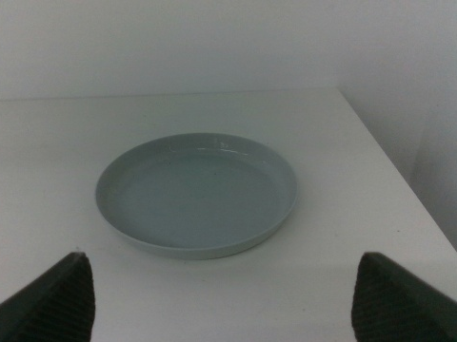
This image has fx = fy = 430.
How far the fingers are from the grey bowl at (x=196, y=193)? -> approx 29 cm
